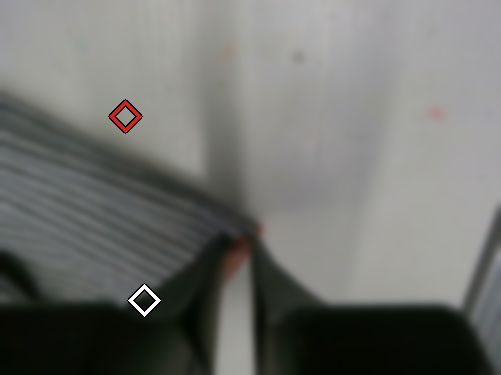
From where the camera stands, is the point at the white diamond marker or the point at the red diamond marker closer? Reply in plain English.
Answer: The point at the white diamond marker is the nearer one.
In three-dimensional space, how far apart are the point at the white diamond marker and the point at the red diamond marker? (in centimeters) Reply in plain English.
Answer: My estimate is 9.8 centimetres.
